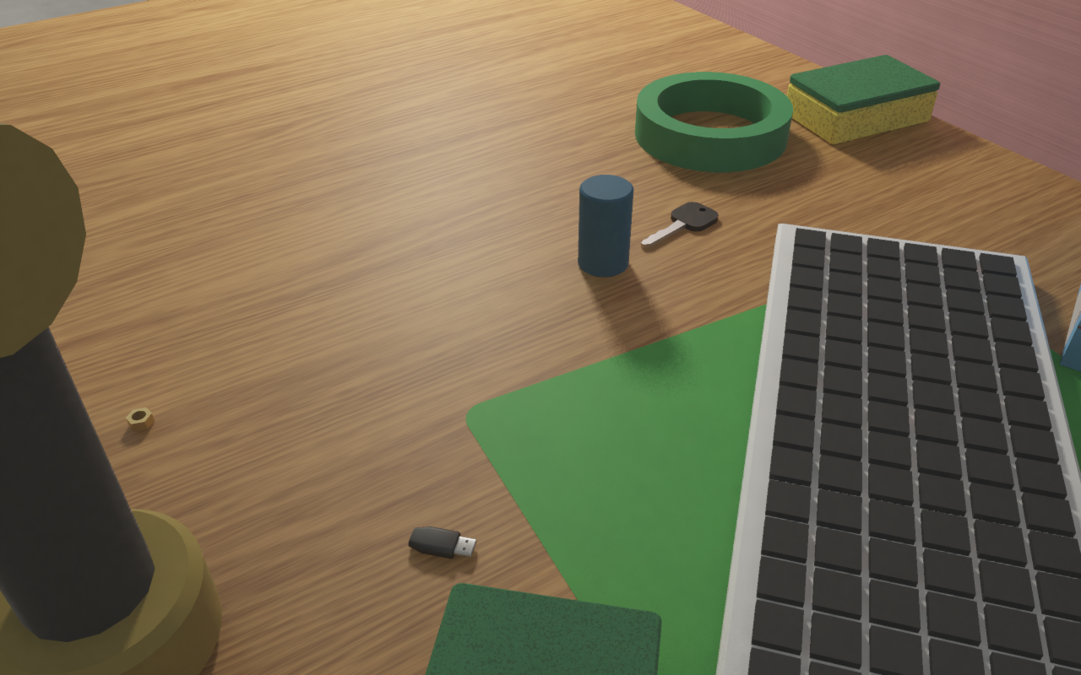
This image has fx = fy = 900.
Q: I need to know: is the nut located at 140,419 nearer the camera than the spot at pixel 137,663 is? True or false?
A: False.
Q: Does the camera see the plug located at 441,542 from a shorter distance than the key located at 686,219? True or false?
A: True.
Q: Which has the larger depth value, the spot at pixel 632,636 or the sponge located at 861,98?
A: The sponge located at 861,98.
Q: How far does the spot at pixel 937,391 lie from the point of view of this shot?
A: 39.2 cm.
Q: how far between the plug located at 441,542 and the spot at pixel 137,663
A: 11.2 cm.
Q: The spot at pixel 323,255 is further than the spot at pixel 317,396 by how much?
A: 9.1 cm.
